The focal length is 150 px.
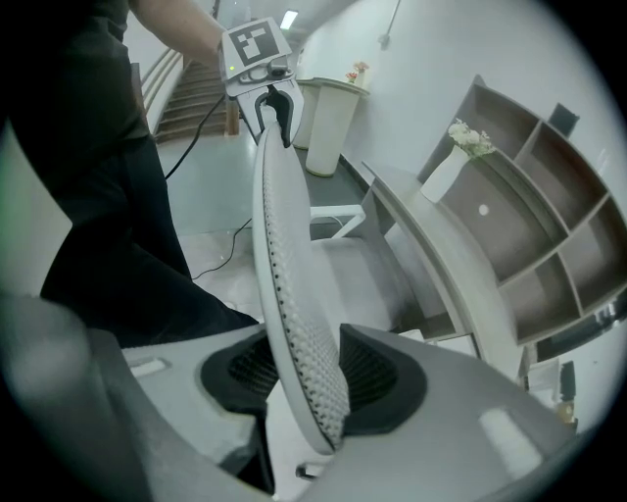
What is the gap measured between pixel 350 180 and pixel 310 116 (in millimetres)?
880

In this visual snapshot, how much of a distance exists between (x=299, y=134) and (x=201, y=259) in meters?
1.626

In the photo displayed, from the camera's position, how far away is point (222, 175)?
3.350 ft

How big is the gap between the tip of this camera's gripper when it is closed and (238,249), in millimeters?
925

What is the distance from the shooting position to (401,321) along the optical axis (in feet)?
2.152

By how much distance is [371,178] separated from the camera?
113.6 centimetres

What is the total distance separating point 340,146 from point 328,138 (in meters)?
0.132

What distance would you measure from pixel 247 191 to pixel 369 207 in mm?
828

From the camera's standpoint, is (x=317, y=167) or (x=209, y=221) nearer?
(x=209, y=221)

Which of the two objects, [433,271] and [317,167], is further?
[317,167]

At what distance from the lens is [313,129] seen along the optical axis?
1.014 meters

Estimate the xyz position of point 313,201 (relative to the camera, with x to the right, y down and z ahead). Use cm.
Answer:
(-1.3, -35.2, 102.1)

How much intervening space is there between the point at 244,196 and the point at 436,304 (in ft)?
4.456

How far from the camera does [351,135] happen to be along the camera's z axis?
1278 millimetres

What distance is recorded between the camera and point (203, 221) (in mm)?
751

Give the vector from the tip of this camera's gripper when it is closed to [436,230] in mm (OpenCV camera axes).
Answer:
(391, -116, 280)

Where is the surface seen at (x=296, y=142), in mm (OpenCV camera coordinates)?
(-219, -1285, 1516)

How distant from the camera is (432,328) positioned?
45.9 cm

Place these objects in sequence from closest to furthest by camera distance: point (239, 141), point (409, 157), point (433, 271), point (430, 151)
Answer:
1. point (433, 271)
2. point (430, 151)
3. point (409, 157)
4. point (239, 141)

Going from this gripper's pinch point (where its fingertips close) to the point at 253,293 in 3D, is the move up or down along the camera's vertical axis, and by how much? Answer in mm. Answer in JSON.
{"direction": "down", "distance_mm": 204}

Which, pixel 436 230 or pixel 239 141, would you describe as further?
pixel 239 141

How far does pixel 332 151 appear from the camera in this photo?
3.562 ft

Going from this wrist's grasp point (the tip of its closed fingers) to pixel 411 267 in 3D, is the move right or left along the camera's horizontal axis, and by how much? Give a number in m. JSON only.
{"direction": "right", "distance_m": 0.596}

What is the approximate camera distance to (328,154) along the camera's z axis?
1.102 metres

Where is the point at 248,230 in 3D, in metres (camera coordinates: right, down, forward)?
(-0.380, -0.114, 0.796)

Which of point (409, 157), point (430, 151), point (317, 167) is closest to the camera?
point (430, 151)

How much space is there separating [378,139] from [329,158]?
437 mm
